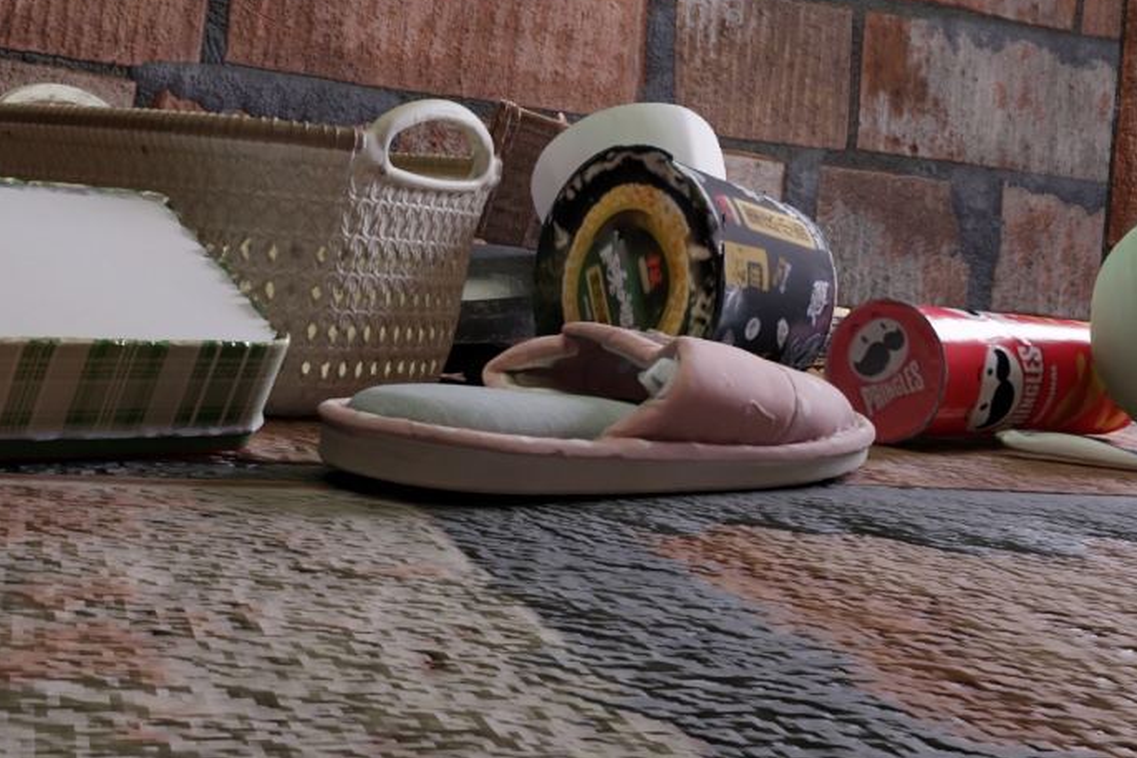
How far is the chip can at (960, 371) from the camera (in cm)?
83.7
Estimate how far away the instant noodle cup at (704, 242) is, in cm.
78.5
